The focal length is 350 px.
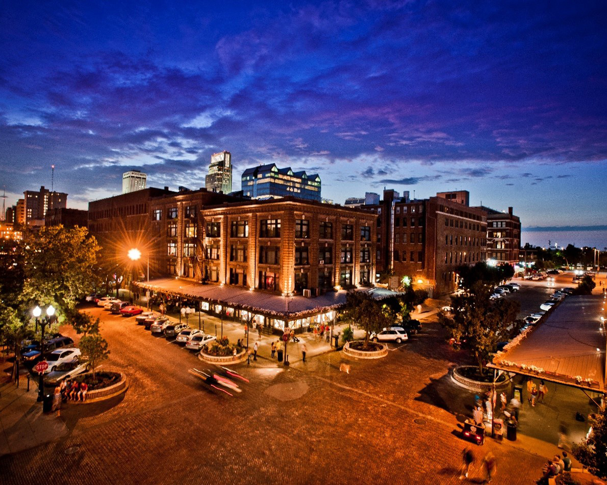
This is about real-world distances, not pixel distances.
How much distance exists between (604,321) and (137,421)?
104ft

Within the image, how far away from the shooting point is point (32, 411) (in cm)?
1872

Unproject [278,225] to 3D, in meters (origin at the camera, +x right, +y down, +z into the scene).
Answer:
(-2.84, -1.90, 39.56)

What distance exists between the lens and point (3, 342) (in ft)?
85.2

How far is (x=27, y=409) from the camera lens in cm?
1889

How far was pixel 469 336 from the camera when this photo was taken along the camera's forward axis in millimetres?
23281

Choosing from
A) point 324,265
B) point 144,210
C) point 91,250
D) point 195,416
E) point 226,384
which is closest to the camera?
point 195,416

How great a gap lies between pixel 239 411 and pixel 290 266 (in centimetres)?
2049

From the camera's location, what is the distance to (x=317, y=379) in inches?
943

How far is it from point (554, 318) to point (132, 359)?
3456cm

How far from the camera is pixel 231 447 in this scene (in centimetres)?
1559

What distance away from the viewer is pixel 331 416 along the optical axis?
1852 cm

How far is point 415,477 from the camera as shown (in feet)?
44.8

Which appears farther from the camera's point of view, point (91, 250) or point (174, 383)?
point (91, 250)

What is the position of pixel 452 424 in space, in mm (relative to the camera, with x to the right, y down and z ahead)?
(7689, 9398, 17781)

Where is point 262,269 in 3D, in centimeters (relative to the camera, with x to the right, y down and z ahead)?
(-482, 325, 4103)

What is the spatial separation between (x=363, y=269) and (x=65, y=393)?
36.9 meters

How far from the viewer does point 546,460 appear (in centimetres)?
1481

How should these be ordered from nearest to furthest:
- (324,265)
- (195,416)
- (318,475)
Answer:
(318,475)
(195,416)
(324,265)

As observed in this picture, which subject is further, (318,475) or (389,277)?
(389,277)

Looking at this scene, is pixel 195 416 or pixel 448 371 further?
pixel 448 371

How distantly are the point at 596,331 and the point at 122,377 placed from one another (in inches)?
1212

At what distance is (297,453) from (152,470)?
5942 mm
